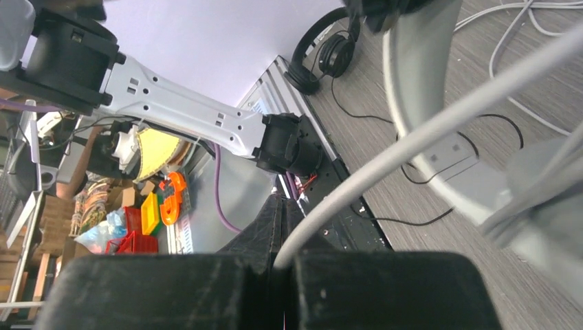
Should the end effector go left or right so it's aligned with the ear cup near <302, 79>?
Answer: right
I want to know how far the ear cup near <302, 79> is from the camera. (in cm) A rough figure will do.
Answer: ~55 centimeters
